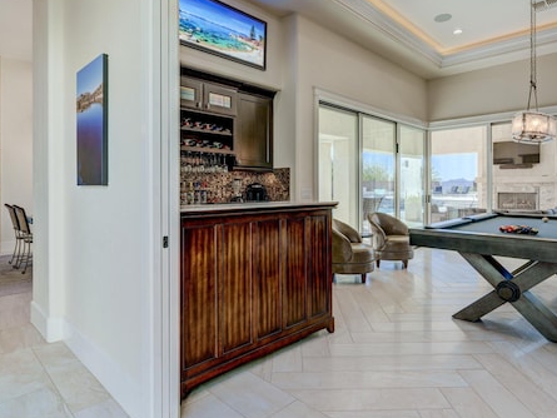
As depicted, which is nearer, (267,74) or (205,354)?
(205,354)

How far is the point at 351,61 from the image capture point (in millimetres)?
5254

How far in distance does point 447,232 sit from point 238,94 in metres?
2.80

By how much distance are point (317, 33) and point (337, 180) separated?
6.98 ft

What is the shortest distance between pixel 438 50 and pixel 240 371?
20.8 feet

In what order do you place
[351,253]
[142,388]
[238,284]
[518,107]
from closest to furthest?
1. [142,388]
2. [238,284]
3. [351,253]
4. [518,107]

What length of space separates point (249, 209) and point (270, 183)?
235 centimetres

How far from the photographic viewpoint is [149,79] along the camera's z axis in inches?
70.9

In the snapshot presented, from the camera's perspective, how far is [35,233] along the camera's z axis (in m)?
3.30

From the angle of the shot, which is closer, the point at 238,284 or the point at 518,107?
the point at 238,284

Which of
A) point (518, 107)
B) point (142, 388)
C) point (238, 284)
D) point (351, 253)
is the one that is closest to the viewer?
point (142, 388)

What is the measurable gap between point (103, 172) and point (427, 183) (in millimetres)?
6555

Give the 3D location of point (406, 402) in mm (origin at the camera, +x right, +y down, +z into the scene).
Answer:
(734, 1097, 2061)

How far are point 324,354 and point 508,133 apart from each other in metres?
6.42

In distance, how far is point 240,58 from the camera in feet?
13.6

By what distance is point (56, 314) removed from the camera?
3050 millimetres

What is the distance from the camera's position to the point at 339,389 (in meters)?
2.22

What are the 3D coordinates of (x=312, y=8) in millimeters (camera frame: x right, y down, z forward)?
(423, -2471, 4252)

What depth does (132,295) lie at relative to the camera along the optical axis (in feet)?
6.64

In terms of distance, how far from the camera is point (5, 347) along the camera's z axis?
2.95 meters

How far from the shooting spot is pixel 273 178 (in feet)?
15.4

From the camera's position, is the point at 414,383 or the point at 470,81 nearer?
the point at 414,383

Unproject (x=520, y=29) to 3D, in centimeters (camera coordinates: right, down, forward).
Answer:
(391, -290, 539)
